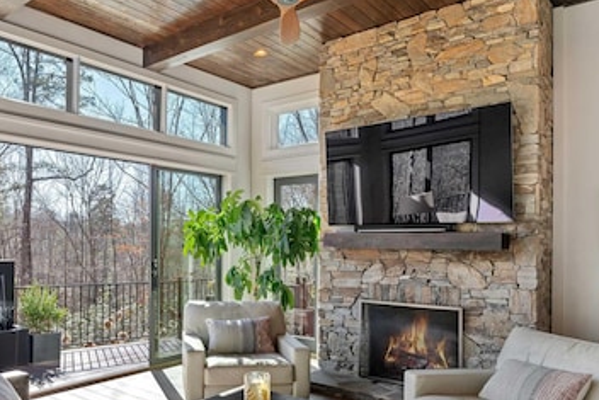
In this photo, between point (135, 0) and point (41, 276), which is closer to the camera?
point (135, 0)

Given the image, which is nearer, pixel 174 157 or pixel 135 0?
pixel 135 0

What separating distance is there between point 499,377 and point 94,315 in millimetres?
4026

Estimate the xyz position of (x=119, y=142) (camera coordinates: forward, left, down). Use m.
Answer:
(4.97, 1.77, -0.57)

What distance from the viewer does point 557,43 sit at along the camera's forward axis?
4965mm

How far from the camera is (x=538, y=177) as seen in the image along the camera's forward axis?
449 centimetres

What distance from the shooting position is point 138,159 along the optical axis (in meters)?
5.22

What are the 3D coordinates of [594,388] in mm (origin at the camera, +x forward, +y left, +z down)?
(3083, -1525, 1009)

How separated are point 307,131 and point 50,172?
298cm

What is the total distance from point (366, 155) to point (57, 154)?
3051 millimetres

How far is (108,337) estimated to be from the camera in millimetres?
5602

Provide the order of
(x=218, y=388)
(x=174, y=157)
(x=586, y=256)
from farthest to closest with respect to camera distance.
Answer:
(x=174, y=157), (x=586, y=256), (x=218, y=388)

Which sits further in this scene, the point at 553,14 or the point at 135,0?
the point at 553,14

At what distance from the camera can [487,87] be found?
15.3 feet

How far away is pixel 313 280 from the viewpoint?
20.3ft

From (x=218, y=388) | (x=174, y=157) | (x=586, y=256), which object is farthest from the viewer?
(x=174, y=157)

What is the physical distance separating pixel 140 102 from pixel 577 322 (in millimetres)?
4427

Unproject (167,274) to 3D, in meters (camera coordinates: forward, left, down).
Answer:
(5.68, 1.48, 0.84)

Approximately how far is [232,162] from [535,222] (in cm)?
333

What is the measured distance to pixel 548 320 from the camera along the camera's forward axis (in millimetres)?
4765

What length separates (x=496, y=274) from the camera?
15.0 feet

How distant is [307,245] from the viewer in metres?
5.45

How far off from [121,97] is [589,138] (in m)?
4.16
